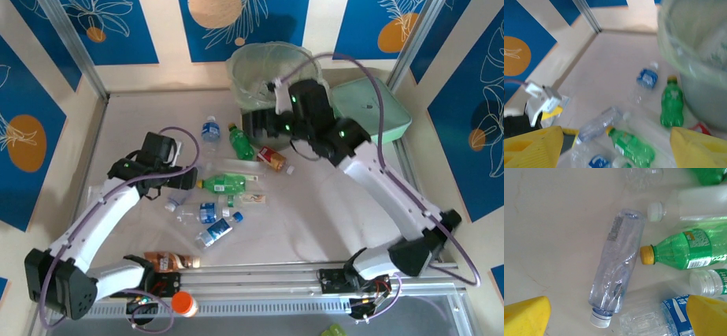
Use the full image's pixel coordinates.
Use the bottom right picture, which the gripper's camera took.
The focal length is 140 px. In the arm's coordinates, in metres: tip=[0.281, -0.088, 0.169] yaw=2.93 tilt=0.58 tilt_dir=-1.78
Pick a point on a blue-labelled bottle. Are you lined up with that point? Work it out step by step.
Blue-labelled bottle: pixel (671, 317)
Where the gripper would land: (618, 285)
Gap right in the image ~ 0.072 m
Gap up in the image ~ -0.043 m
Image right, in the arm's axes = (cos(yaw), sin(yaw)) = (cos(2.93), sin(2.93)) = (-0.978, 0.210)
Image up, in the arm's axes = (-sin(yaw), cos(yaw)) = (-0.210, -0.978)
Move = gap right * image right + gap up * image up = 0.072 * (-0.978, 0.210) + (-0.043) * (-0.210, -0.978) = (-0.061, 0.057) m
New position = tip + move = (0.281, -0.088) + (-0.061, 0.057) = (0.220, -0.031) m
Distance to move = sqrt((-0.061)**2 + 0.057**2) = 0.083 m
Lined up (within 0.02 m)? 0.083 >= 0.02, so no
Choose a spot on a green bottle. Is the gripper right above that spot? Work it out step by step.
Green bottle: pixel (685, 250)
Where the gripper would land: (618, 285)
Gap right in the image ~ 0.094 m
Gap up in the image ~ 0.046 m
Image right, in the arm's axes = (cos(yaw), sin(yaw)) = (cos(2.93), sin(2.93)) = (-0.978, 0.210)
Image up, in the arm's axes = (-sin(yaw), cos(yaw)) = (-0.210, -0.978)
Move = gap right * image right + gap up * image up = 0.094 * (-0.978, 0.210) + 0.046 * (-0.210, -0.978) = (-0.102, -0.025) m
New position = tip + move = (0.281, -0.088) + (-0.102, -0.025) = (0.179, -0.113) m
Distance to move = sqrt((-0.102)**2 + (-0.025)**2) = 0.105 m
Lined up (within 0.02 m)? 0.105 >= 0.02, so no
